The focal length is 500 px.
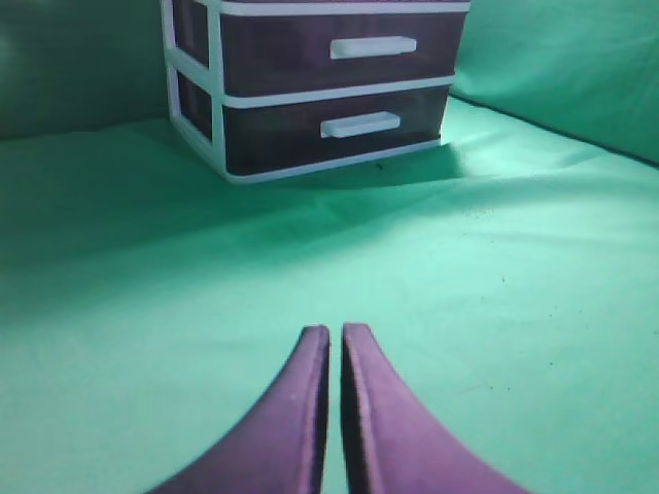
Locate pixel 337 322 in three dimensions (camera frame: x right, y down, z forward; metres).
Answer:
(0.006, 0.072, 0.396)

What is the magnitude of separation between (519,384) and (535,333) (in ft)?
0.201

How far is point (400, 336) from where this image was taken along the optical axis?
15.34 inches

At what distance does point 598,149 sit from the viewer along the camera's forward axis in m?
0.764

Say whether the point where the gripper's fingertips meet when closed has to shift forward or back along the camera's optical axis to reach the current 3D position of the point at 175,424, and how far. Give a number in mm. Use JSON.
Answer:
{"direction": "forward", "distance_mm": 189}

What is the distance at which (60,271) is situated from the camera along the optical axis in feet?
1.382

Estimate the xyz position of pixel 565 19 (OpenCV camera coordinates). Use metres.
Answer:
(0.349, -0.312, 0.755)

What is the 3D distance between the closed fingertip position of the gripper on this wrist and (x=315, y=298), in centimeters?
29.8

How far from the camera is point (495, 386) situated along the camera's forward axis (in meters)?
0.355

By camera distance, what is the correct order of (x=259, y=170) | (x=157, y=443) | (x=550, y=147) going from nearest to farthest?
(x=157, y=443)
(x=259, y=170)
(x=550, y=147)

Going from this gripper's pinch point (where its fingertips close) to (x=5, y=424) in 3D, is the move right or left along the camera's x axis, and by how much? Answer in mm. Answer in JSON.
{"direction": "left", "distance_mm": 193}

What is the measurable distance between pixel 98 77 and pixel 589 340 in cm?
64.2

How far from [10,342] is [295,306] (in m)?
0.200

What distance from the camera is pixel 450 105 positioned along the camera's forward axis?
0.902 meters

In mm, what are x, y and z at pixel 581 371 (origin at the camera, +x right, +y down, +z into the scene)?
(185, 103, 375)

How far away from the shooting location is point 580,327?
416mm

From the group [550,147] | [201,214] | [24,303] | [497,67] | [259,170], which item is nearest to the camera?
[24,303]

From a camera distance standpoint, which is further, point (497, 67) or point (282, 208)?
point (497, 67)

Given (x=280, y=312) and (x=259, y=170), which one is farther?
(x=259, y=170)

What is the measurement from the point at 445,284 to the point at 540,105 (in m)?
0.509

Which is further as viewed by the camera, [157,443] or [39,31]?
[39,31]

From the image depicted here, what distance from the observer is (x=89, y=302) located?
39.2 cm

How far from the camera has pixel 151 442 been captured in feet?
0.980

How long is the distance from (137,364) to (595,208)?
52.5 cm

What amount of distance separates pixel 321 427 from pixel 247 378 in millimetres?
282

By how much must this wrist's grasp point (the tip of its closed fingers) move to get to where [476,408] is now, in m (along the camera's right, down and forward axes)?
(0.095, 0.086, 0.218)

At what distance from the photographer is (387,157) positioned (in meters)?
0.680
